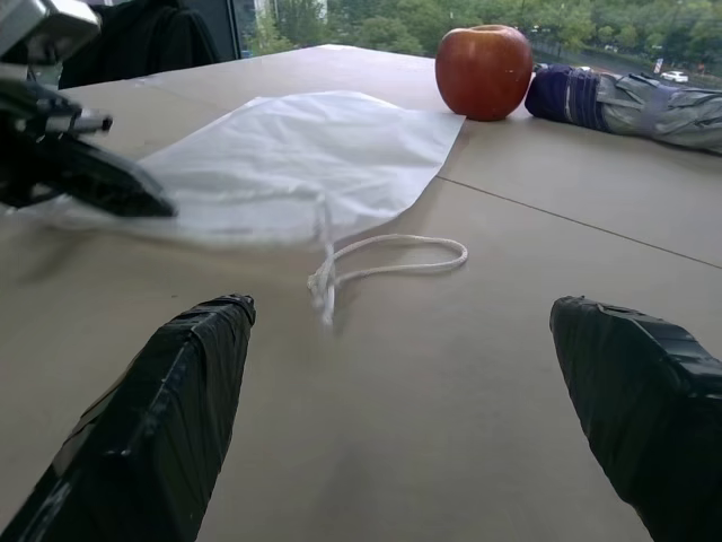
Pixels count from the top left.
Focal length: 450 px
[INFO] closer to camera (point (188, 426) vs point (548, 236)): point (188, 426)
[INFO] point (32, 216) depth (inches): 10
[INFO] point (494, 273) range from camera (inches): 8
